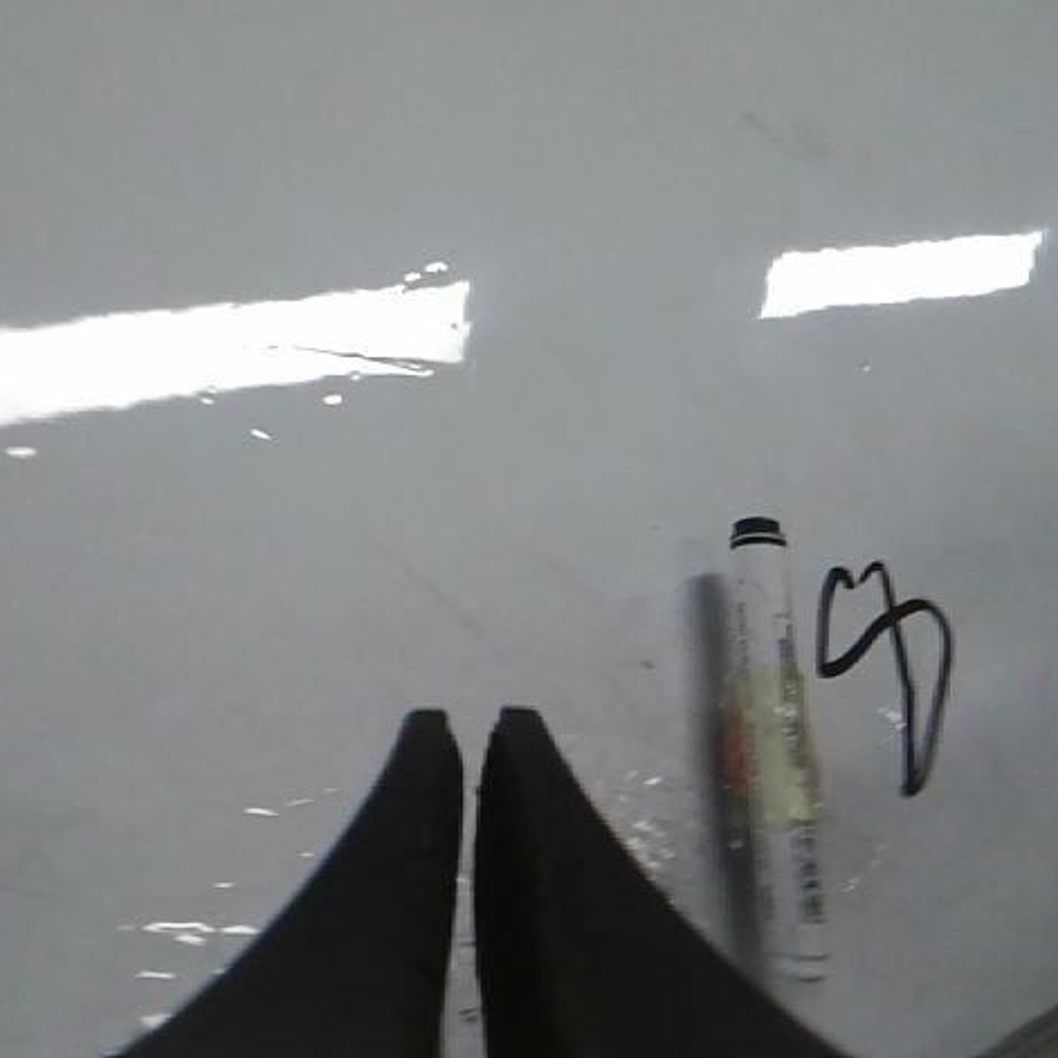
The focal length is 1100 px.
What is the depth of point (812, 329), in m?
0.384
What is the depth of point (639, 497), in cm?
32.6
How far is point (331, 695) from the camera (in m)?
0.264
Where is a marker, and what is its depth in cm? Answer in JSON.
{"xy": [769, 692], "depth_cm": 29.9}
